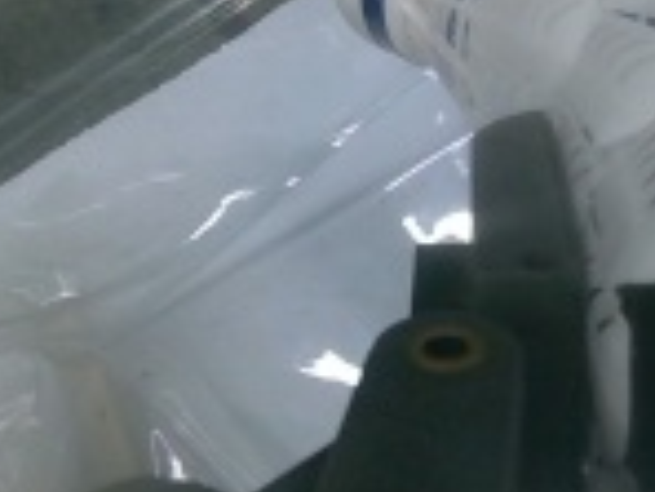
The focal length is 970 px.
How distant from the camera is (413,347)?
2.83 inches

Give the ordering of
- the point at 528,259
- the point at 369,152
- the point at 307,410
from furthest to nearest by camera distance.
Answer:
the point at 369,152 → the point at 307,410 → the point at 528,259

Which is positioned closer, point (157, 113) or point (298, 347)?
point (298, 347)

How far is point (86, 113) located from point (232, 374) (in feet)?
0.399

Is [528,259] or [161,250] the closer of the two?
[528,259]

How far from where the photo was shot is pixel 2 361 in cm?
30.3

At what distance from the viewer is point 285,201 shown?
0.990ft

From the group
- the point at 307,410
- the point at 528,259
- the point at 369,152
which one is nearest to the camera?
the point at 528,259

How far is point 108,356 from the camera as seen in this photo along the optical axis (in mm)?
290

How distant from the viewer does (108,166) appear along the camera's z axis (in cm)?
32.7

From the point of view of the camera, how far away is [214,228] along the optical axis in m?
0.305

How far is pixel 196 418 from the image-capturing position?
10.87 inches

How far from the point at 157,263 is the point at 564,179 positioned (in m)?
0.221

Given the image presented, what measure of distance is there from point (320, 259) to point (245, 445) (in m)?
0.056

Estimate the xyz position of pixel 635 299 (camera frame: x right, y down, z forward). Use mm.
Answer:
(26, 5, 80)

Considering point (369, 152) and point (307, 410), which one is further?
point (369, 152)

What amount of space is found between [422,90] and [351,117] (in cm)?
2.4

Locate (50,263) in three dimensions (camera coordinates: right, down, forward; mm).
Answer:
(-84, 4, 315)

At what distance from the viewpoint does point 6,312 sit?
312 mm

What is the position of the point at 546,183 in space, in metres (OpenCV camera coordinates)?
(0.022, -0.006, 0.093)

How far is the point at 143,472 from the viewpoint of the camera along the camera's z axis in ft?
0.888

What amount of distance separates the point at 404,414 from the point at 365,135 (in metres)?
0.242

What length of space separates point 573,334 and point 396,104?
0.231 metres
